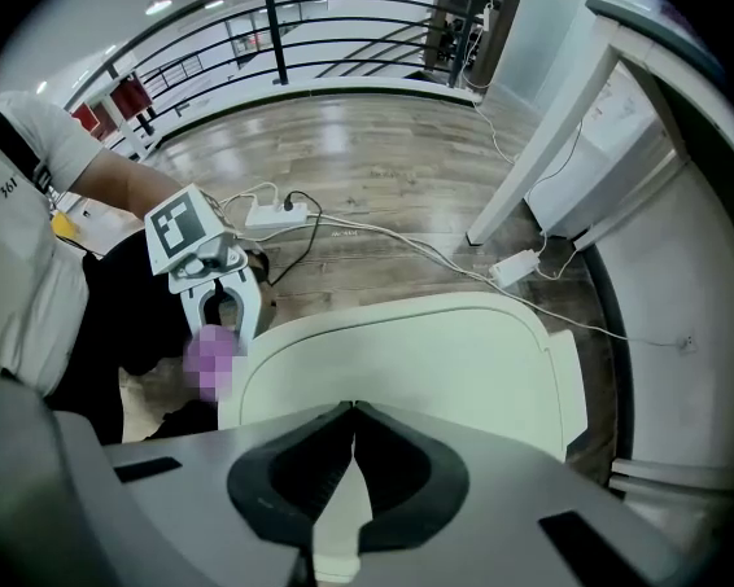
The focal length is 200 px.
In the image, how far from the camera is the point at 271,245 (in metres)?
0.623

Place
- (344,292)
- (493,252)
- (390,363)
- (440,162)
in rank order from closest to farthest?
(390,363)
(344,292)
(493,252)
(440,162)

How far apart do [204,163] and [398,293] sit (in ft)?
4.348

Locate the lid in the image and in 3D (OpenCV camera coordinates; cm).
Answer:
[453, 350], at (6.7, 4.3, 14.1)

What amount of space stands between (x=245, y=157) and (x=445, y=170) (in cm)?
102.2

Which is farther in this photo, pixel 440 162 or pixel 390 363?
pixel 440 162

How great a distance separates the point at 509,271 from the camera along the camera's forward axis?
611 millimetres

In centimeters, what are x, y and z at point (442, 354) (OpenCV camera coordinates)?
(5.8, 4.6, 14.0)

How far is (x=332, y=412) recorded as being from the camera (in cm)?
8.8

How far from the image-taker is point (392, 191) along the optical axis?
29.50 inches

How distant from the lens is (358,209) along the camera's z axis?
0.698 m

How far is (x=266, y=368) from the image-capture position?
0.123 m

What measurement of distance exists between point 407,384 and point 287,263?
57.2 centimetres

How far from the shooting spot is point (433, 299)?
0.492 feet

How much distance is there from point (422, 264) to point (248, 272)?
0.535 meters

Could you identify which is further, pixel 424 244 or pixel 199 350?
pixel 424 244

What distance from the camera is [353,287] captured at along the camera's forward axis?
581mm

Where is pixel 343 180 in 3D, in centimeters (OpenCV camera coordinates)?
(-9.4, -47.3, 75.9)
